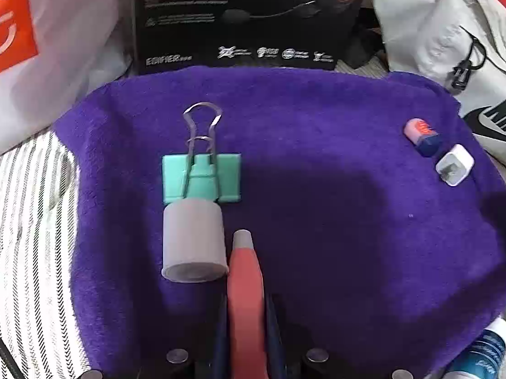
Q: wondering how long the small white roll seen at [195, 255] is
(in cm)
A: 3.9 cm
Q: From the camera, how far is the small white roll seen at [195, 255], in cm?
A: 11.3 cm
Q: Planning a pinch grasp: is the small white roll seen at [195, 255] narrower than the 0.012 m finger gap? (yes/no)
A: no
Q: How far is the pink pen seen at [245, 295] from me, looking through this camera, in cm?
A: 11.8 cm
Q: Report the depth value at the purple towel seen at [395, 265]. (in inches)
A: 6.1 in
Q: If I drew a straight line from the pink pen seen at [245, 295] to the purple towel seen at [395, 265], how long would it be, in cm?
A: 9.9 cm
